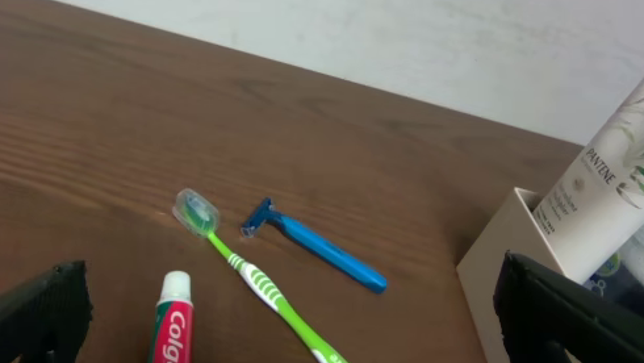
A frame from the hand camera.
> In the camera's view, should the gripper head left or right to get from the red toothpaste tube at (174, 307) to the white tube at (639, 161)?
right
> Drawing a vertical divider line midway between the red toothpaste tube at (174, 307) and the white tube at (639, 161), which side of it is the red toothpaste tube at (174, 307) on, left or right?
left
